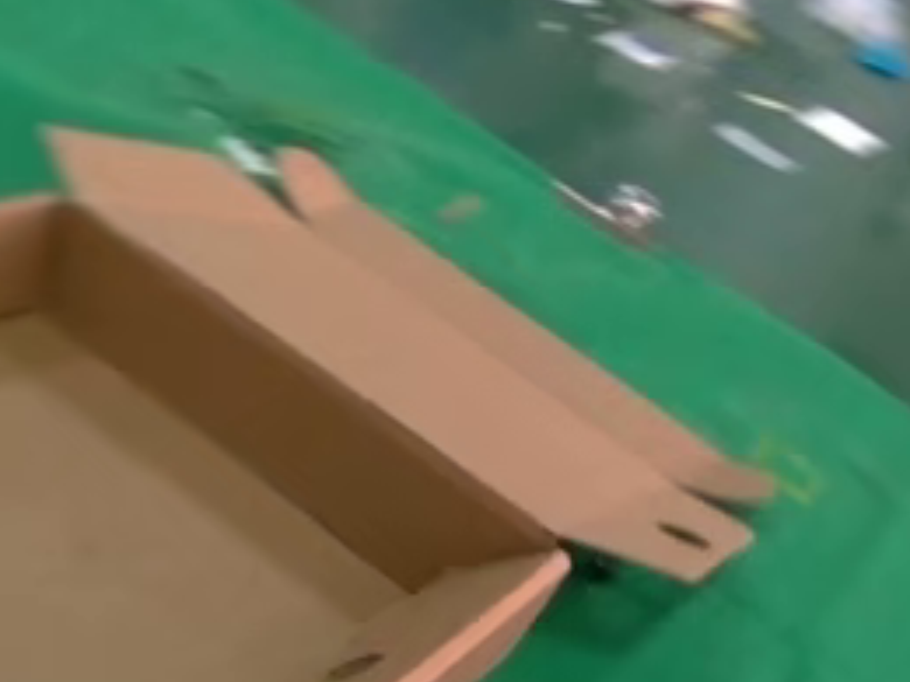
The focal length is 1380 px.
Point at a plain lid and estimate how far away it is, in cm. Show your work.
Position in the image: (176, 201)
Opposite edges: (87, 133), (708, 570)
Size in the image = √((708 − 87)² + (570 − 133)²) = 759 px
True size ≈ 31.7 cm
Distance from the camera = focal length × true size ÷ size in the image = 1380 × 31.7 ÷ 759 = 57.6 cm
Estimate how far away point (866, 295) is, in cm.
301.5
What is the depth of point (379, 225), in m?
0.712
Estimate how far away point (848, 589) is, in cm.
62.7
